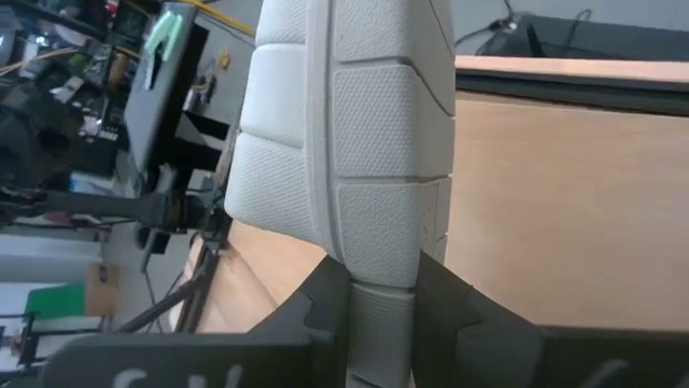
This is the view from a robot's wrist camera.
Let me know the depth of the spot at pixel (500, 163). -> 33 cm
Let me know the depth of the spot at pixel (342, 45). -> 8 cm
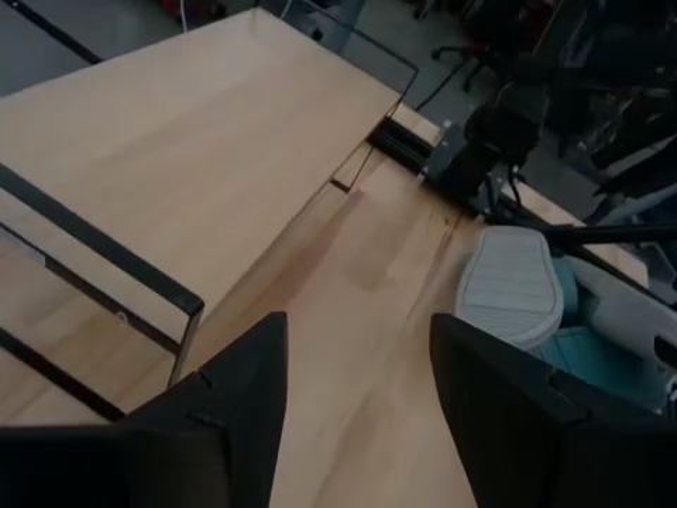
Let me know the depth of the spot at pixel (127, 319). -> 24 cm
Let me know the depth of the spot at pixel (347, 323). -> 48 cm
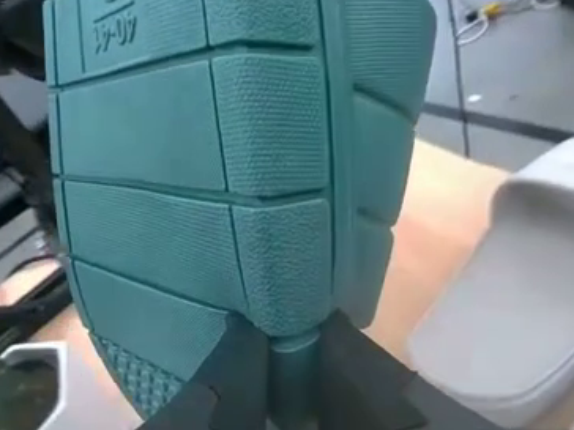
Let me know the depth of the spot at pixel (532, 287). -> 33 cm
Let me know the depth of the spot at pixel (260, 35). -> 9 cm
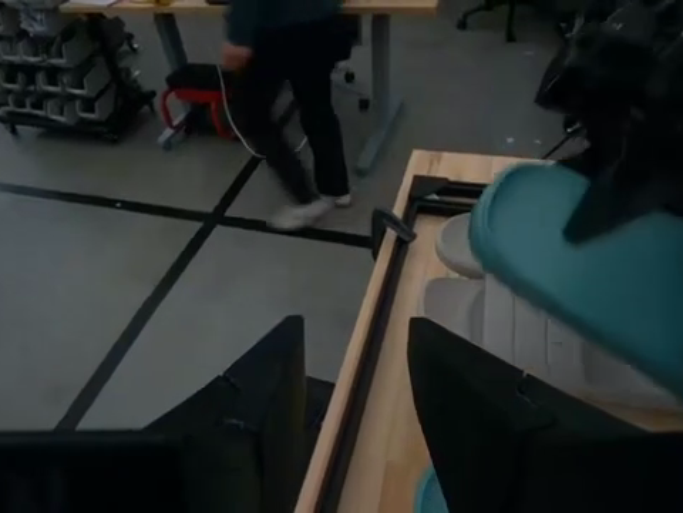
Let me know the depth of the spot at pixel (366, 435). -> 53 cm
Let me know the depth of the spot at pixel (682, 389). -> 27 cm
